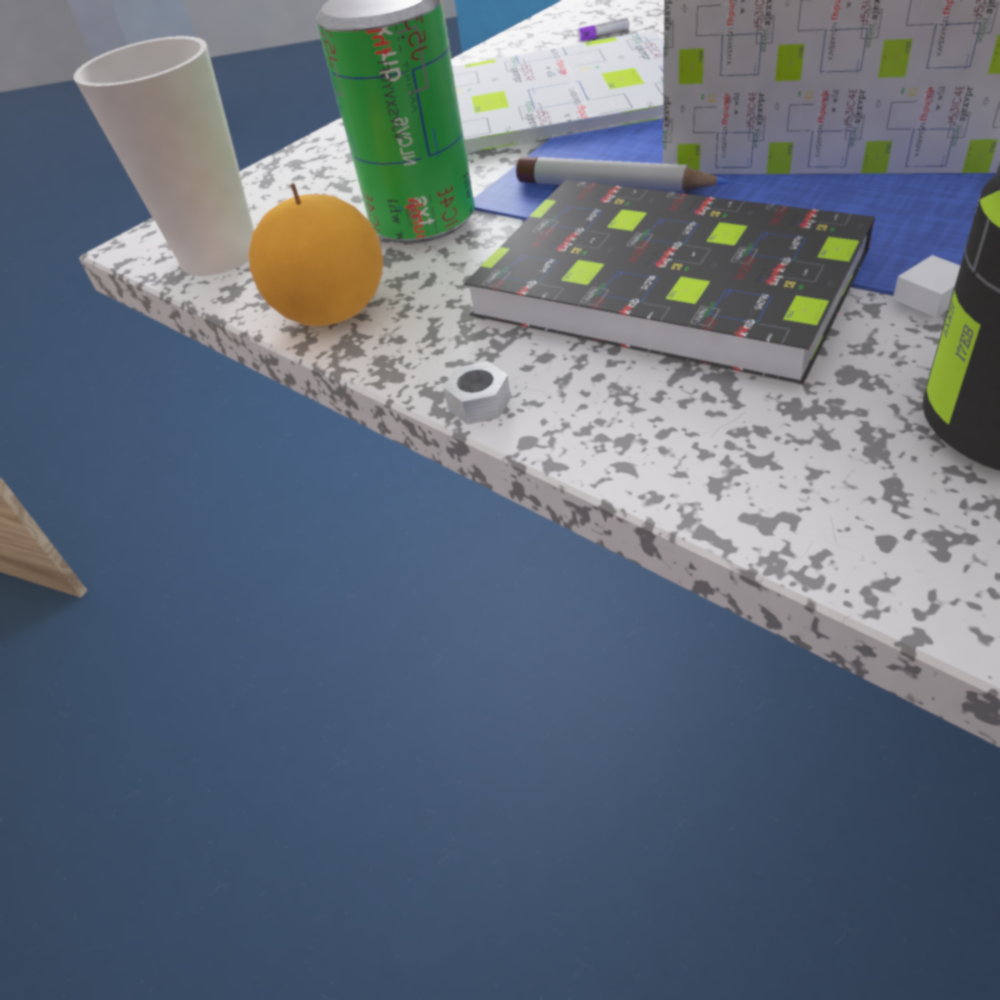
Where along the depth axis is the cup seen at (174, 147), counting from the camera? Use a full sentence.
From the lens, the cup seen at (174, 147) is about 45.1 cm away.
How far from the camera would you say the block seen at (927, 286) is? Use a full sentence.
The camera depth at the block seen at (927, 286) is 38.2 cm.
The book seen at (561, 91): more than 34 cm from the lens or not? Reply YES or NO.
YES
